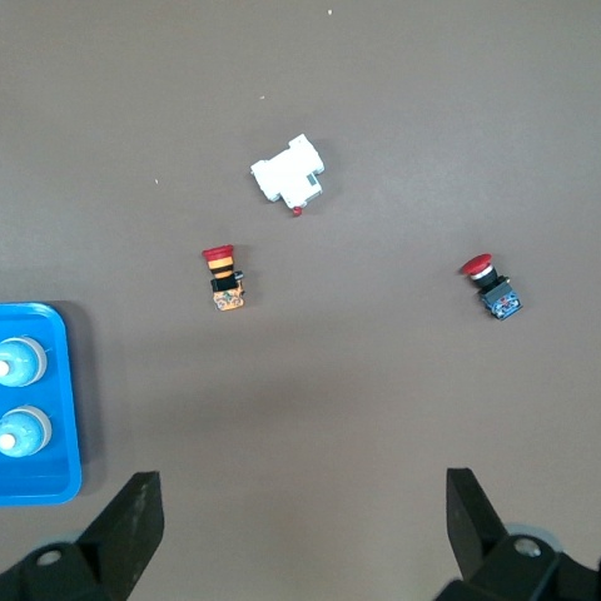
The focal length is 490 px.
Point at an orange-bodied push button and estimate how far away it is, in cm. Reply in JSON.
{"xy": [223, 277], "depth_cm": 58.7}
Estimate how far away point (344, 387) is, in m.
0.626
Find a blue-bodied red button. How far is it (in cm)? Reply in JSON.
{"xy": [492, 286], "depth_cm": 58.2}
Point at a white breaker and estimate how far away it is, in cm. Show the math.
Pixel: (286, 173)
Edges: (265, 194), (319, 159)
Size in pixels = sqrt((319 - 265)^2 + (194 - 159)^2) = 64 px
Real size: about 7.6 cm
Distance from the camera = focal length * real size / size in pixels = 490 * 7.6 / 64 = 58.2 cm
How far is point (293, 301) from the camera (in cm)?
61.5
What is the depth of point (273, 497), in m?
0.646
